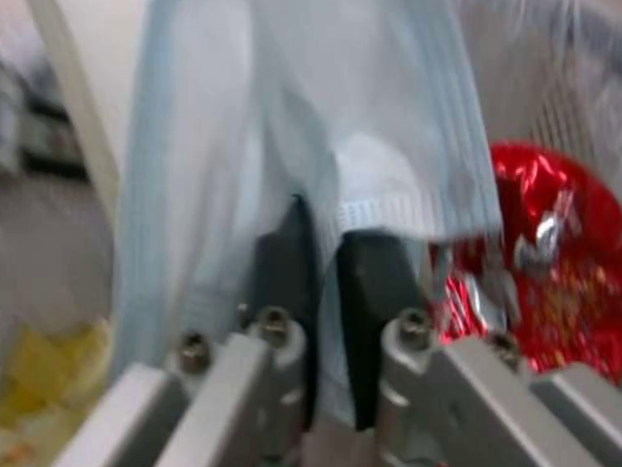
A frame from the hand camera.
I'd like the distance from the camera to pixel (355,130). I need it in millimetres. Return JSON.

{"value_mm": 120}

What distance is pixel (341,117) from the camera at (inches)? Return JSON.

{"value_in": 4.7}

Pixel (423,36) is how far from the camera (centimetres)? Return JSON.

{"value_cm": 11.6}

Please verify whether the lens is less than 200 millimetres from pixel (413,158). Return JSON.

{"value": true}

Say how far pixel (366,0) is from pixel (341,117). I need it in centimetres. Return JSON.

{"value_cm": 2.6}

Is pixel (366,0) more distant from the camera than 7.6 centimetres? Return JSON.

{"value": true}

